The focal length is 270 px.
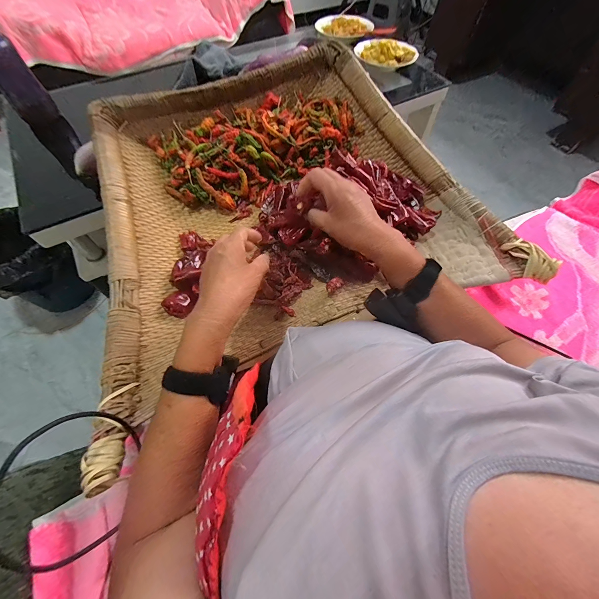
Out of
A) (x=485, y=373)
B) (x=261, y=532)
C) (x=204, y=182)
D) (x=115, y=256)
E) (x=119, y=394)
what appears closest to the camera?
(x=261, y=532)

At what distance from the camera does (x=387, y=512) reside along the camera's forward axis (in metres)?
0.156

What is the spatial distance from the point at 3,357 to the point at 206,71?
1089mm

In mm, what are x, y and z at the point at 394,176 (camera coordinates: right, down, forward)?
(174, -226, 504)

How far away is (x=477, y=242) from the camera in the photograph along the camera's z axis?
464mm

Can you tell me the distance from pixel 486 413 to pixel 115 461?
13.53 inches

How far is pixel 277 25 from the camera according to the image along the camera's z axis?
4.337 ft

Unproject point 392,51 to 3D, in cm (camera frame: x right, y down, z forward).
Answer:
(28.2, -75.6, 83.8)

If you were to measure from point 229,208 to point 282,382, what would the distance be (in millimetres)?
399

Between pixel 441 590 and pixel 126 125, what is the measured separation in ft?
2.566

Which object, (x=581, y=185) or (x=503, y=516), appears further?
(x=581, y=185)

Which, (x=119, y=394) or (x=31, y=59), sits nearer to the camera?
(x=119, y=394)

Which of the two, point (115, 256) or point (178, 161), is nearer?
point (115, 256)

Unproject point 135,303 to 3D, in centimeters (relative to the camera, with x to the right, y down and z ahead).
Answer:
(-25.0, 0.6, 41.9)

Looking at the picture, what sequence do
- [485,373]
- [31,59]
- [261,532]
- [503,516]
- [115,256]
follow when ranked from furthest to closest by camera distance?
[31,59] → [115,256] → [485,373] → [261,532] → [503,516]

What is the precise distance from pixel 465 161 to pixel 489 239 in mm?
1187

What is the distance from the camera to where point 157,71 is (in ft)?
2.936

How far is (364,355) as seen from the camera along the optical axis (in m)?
0.283

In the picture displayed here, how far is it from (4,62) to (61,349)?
74.9 centimetres

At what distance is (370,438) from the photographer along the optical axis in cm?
19.4

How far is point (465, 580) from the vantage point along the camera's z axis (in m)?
0.121

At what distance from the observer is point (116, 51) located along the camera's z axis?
1.114 meters

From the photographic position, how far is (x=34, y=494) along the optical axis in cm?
31.0
